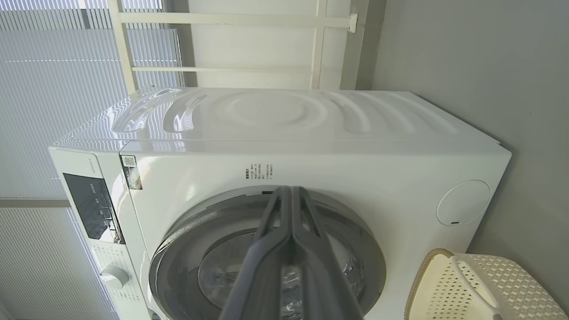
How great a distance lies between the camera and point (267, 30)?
1128 millimetres

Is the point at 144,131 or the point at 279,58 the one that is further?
the point at 279,58

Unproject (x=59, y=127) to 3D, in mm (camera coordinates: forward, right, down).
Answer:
(1282, -1072, -155)

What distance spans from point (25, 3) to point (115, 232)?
1.18 meters

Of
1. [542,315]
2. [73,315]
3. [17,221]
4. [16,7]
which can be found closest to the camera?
[542,315]

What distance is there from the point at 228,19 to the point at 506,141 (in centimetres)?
99.0

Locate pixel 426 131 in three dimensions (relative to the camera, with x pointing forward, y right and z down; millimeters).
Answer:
(521, 268, -53)

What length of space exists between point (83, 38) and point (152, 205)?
3.480 ft

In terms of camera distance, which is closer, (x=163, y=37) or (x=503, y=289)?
(x=503, y=289)

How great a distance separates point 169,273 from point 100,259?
0.481 ft

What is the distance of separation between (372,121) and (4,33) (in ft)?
4.97

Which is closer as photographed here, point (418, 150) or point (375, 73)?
point (418, 150)

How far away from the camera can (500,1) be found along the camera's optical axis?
506 mm

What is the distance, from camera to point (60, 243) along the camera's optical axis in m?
1.61

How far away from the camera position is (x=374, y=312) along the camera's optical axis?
2.251ft

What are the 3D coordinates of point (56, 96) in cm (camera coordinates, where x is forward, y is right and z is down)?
(121.3, -103.5, -28.9)

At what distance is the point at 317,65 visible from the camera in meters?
1.16

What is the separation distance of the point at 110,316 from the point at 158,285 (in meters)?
1.99

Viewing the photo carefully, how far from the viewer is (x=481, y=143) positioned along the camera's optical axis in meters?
0.49

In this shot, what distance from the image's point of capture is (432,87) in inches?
29.31

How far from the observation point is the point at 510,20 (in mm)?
487

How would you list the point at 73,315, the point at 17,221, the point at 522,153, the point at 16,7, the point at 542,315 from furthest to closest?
1. the point at 73,315
2. the point at 17,221
3. the point at 16,7
4. the point at 522,153
5. the point at 542,315

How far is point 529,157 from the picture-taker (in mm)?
465
